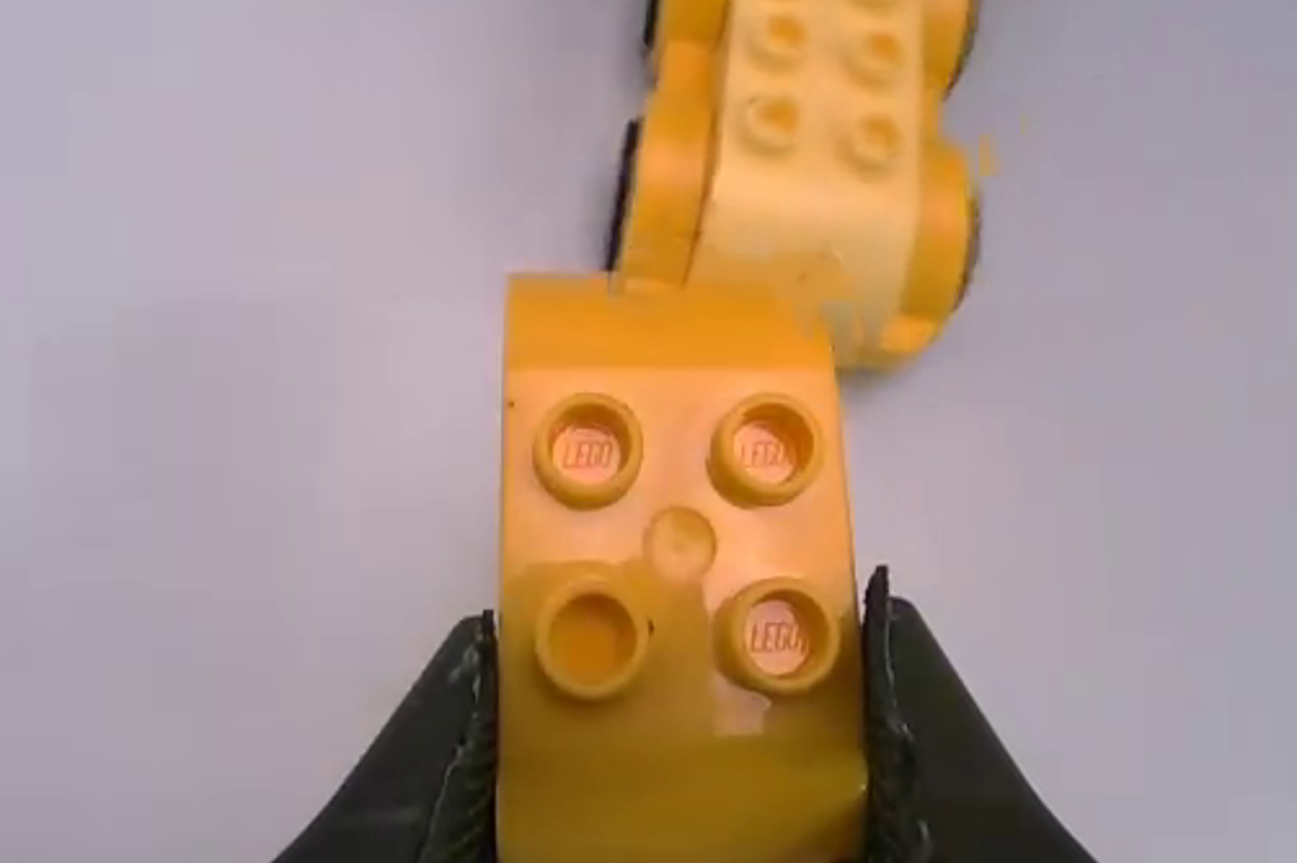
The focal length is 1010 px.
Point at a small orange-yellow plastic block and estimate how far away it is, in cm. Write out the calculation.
Pixel: (678, 623)
Edge pixels: (502, 592), (853, 592)
Apparent size = 853 - 502 = 351 px
Actual size ≈ 3.2 cm
Distance = focal length × actual size / apparent size = 1010 × 3.2 / 351 = 9.2 cm
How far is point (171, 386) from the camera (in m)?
0.172
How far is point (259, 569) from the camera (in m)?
0.162
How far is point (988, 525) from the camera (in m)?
0.175
